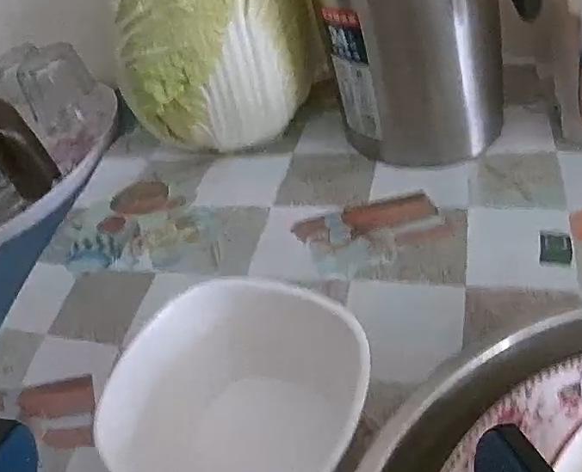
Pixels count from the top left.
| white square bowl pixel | (x=234, y=403) |
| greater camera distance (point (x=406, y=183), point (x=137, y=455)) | point (x=406, y=183) |
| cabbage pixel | (x=208, y=25) |
